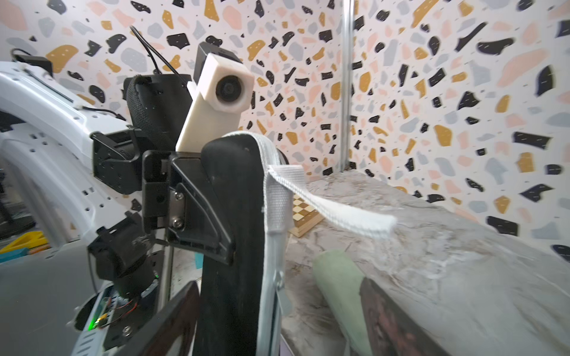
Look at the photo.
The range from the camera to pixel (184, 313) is 8 cm.
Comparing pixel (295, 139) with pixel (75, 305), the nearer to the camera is pixel (75, 305).
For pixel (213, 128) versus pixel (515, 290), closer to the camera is pixel (213, 128).
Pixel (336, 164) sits 93 cm from the camera.
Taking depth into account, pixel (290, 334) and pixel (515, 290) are 39 cm apart.
